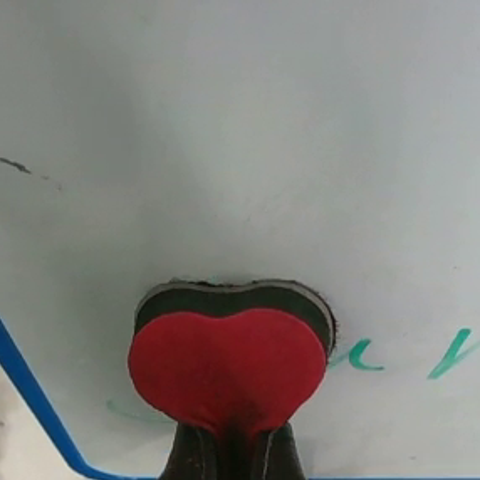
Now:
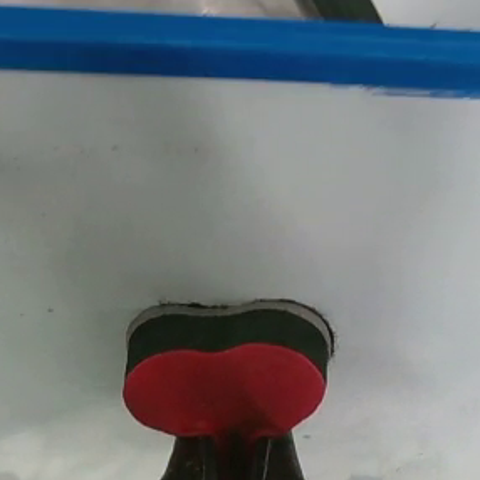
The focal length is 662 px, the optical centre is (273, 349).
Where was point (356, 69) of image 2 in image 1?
out of view
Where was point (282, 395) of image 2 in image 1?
moved
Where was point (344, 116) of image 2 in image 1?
out of view
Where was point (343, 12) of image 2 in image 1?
out of view
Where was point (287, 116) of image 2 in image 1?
out of view
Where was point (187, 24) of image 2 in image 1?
out of view
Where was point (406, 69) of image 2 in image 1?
out of view
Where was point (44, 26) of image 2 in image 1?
out of view
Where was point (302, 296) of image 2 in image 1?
moved
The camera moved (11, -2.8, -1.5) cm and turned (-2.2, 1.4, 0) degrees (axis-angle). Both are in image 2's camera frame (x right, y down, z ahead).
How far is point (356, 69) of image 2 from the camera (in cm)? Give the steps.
Same point in image 1: out of view, so can't triangulate
Depth ≈ 7.6 cm
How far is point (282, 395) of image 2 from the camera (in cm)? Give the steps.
Same point in image 1: it moved, so can't triangulate
Depth ≈ 12.0 cm
